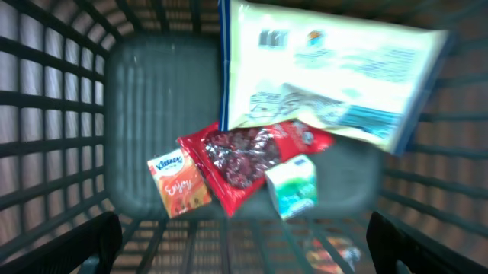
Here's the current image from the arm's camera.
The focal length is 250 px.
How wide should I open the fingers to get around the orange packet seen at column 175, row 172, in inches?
2.0
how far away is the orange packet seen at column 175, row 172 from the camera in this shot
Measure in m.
0.286
